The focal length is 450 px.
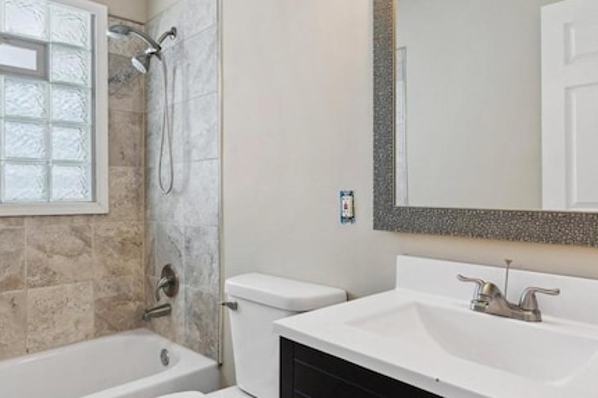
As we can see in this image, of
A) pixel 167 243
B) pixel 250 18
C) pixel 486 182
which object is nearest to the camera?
pixel 486 182

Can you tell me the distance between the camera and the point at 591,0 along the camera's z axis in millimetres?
995

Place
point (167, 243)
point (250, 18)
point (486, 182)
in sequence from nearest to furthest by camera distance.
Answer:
point (486, 182), point (250, 18), point (167, 243)

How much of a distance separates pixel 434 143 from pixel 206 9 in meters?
1.42

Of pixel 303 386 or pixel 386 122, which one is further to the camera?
pixel 386 122

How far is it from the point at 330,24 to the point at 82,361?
204 centimetres

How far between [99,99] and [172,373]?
1.50m

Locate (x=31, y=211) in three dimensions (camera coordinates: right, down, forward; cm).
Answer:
(-132, 6, 222)

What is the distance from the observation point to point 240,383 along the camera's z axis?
1.66 m

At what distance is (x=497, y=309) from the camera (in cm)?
108

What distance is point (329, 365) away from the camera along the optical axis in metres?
0.94

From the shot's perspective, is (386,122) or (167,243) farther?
(167,243)

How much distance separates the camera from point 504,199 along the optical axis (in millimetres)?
1144

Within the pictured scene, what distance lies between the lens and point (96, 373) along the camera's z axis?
2.35 meters

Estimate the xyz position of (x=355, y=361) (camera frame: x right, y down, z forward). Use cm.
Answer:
(11, 31, 87)

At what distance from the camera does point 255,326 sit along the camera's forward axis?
5.16ft

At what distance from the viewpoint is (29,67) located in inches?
88.5

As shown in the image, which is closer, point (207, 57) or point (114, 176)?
point (207, 57)

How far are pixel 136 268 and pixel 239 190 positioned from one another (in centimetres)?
103

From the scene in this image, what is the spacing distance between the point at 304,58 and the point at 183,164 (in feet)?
3.15

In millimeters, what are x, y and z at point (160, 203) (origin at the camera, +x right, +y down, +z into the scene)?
(-770, 21, 2490)

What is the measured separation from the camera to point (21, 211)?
7.20 ft

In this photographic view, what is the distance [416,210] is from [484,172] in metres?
0.22
